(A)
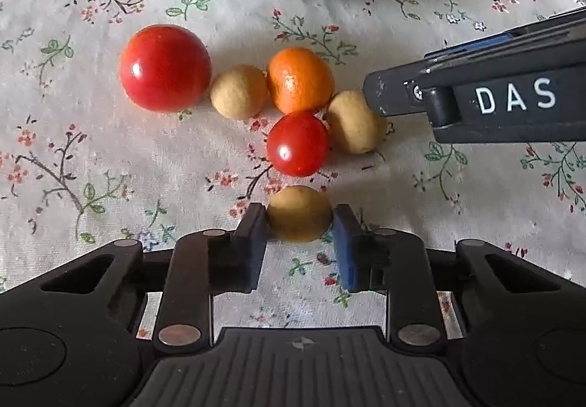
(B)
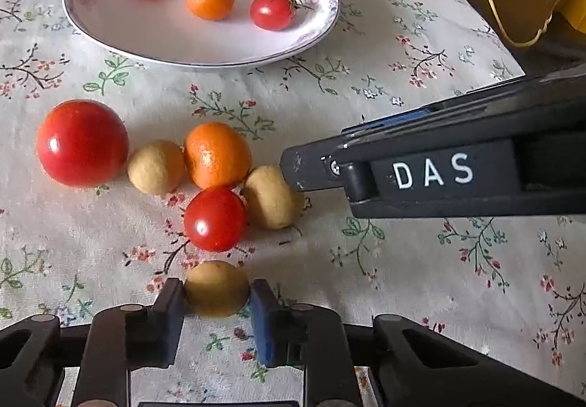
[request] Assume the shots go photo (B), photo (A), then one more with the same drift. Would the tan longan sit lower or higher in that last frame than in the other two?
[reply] higher
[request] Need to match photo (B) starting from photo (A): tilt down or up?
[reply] up
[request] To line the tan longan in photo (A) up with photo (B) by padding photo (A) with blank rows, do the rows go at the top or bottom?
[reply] top
